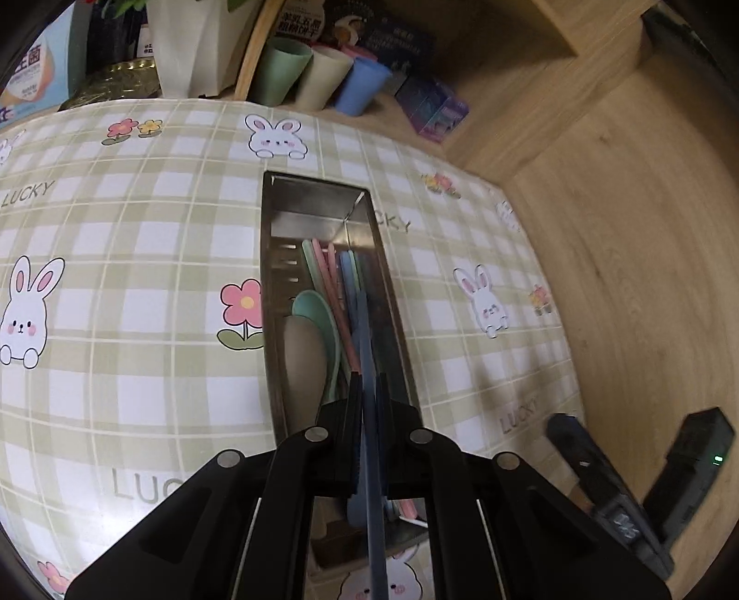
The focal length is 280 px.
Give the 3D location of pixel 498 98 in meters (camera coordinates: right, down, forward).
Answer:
(0.246, -0.393, 0.385)

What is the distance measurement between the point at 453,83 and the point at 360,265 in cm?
56.0

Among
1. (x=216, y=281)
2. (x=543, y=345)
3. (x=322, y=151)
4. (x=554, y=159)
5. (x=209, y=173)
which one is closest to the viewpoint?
(x=216, y=281)

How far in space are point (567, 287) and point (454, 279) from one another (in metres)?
0.29

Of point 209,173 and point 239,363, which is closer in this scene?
point 239,363

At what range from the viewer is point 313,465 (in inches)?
2.73

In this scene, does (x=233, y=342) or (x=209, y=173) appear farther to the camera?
(x=209, y=173)

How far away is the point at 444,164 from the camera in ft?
1.47

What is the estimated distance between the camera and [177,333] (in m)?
0.16

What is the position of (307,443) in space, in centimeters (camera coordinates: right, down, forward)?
(-1.7, 3.9, 7.3)

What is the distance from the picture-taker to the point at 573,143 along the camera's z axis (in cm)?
37.4

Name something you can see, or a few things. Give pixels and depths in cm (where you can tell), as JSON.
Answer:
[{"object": "long steel tray", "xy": [272, 295]}, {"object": "steel utensil tray", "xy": [277, 323]}, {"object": "beige spoon", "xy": [302, 364], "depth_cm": 16.8}, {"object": "blue chopstick", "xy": [365, 341]}, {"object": "green spoon", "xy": [318, 318], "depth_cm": 19.4}]

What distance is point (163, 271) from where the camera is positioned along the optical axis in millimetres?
168

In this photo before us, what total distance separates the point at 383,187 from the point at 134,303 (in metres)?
0.29

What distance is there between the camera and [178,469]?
12.4cm

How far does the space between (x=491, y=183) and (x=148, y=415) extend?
65.6 centimetres

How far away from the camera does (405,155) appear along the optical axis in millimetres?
394

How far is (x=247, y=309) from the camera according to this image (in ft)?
0.63
